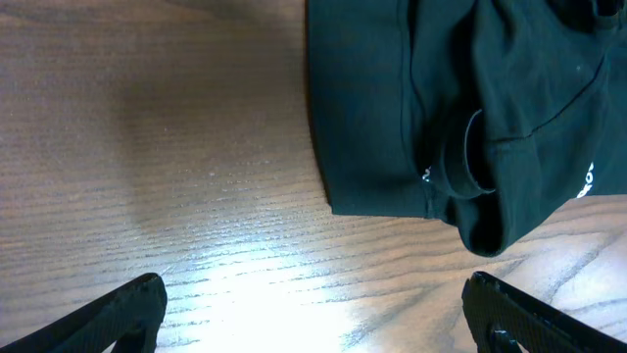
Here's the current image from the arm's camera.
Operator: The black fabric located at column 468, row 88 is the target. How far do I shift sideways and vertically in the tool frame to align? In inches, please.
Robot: Right by 3.9in, up by 1.3in.
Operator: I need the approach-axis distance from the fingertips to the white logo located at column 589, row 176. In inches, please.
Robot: 5.4in.
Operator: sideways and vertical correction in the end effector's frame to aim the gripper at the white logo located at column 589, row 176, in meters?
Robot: Right by 0.202m, down by 0.029m.
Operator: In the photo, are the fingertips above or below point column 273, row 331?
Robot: Above.
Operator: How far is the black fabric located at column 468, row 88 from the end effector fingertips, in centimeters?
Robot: 17.3cm.
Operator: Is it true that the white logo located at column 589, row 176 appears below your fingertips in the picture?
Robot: No.
